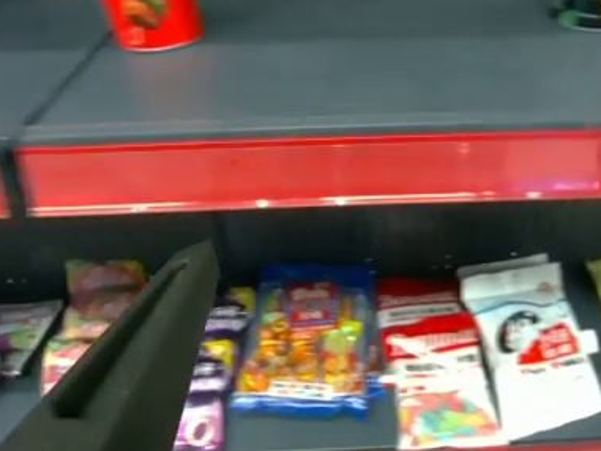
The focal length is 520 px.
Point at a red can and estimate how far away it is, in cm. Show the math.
Pixel: (155, 18)
Edge pixels: (111, 22), (201, 22)
Size in the image = 201 - 111 = 90 px
Physical size ≈ 6.5 cm
Distance from the camera = focal length * physical size / size in the image = 520 * 6.5 / 90 = 37.6 cm
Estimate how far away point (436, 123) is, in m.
0.30
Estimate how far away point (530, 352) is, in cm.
63.5
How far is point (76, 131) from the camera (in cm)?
29.9
